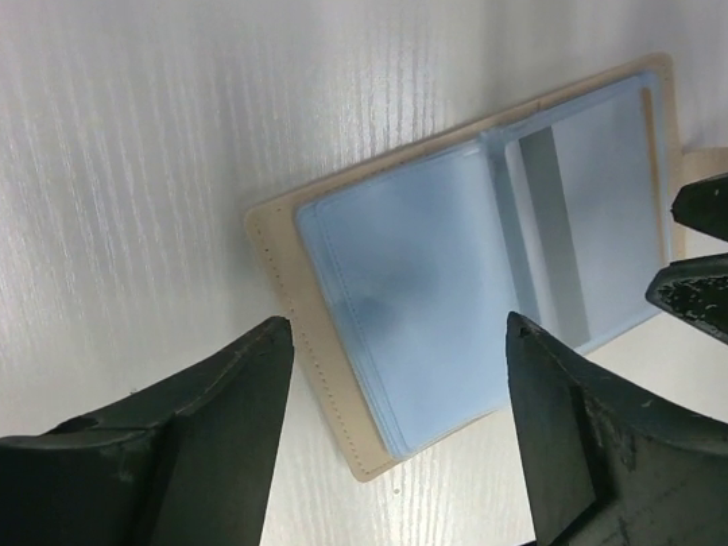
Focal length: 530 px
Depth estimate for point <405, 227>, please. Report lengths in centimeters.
17.0 centimeters
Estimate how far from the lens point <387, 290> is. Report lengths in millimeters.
175 millimeters
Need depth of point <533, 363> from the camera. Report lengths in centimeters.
11.3 centimeters
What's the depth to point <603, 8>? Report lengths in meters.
0.167 meters
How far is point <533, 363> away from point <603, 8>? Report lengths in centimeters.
12.8 centimeters
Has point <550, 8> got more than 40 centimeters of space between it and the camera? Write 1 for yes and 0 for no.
0
